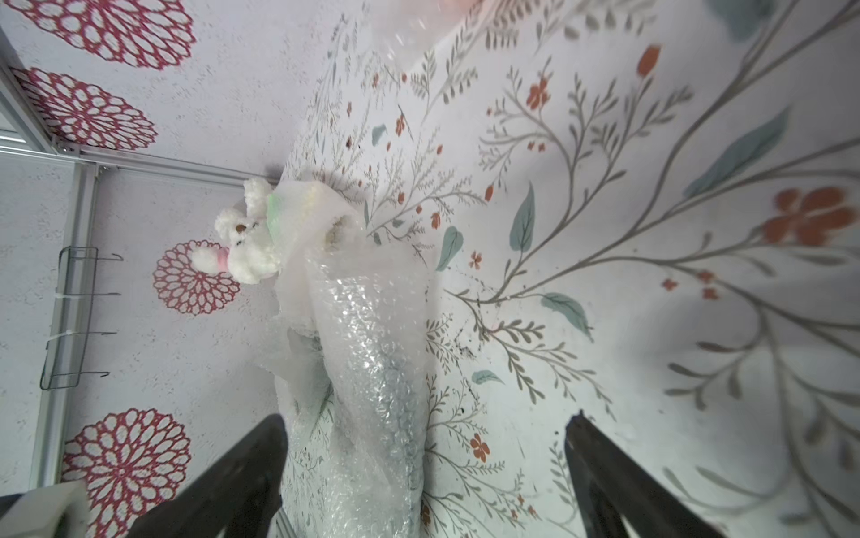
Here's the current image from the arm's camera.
To reach the bubble wrap at (368, 284), the hand has to go left.
The gripper's remaining advance to be level with the bubble wrap at (368, 284) is 11.6 cm.
